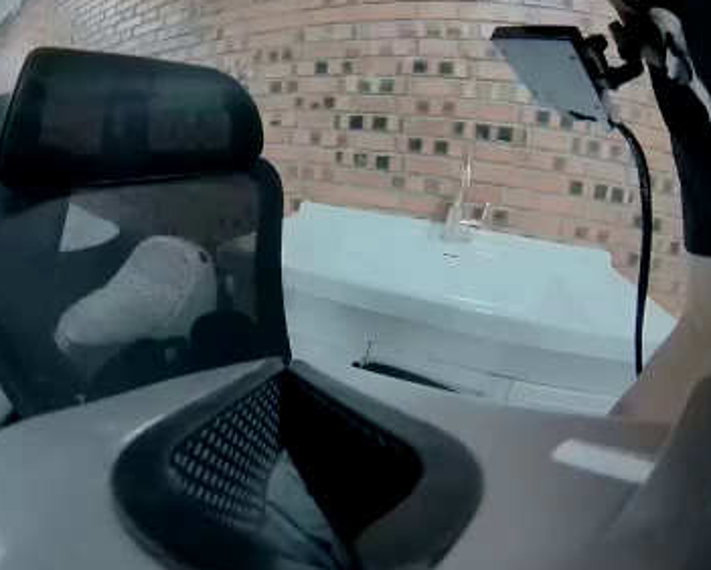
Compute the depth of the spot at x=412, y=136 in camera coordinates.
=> Approx. 89 centimeters
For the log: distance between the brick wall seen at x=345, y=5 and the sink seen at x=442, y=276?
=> Approx. 89 centimeters
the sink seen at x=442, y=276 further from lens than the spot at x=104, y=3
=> No
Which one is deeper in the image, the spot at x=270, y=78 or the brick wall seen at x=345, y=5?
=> The spot at x=270, y=78
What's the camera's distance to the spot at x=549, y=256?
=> Approx. 80 centimeters
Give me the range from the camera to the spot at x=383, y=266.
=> Approx. 71 centimeters
